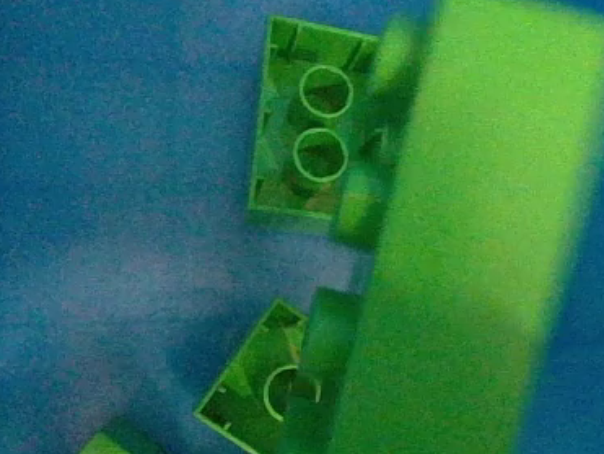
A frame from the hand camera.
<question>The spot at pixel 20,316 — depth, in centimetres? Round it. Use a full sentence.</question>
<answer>The depth of the spot at pixel 20,316 is 15 centimetres.</answer>
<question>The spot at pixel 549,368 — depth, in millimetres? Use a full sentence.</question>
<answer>The depth of the spot at pixel 549,368 is 140 millimetres.</answer>
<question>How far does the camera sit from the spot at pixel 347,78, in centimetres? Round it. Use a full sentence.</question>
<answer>The distance from the camera to the spot at pixel 347,78 is 16 centimetres.</answer>
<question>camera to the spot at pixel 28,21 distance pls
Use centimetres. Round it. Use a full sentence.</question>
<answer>The spot at pixel 28,21 appears at a camera distance of 17 centimetres.</answer>
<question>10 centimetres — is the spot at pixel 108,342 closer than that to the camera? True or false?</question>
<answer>False.</answer>
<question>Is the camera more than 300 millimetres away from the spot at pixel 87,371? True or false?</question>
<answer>False.</answer>
